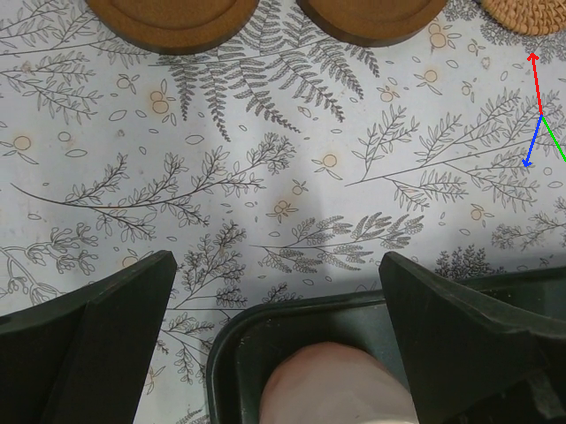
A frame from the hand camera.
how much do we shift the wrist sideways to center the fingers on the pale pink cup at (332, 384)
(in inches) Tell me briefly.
Best guess: 1.0 in to the right.

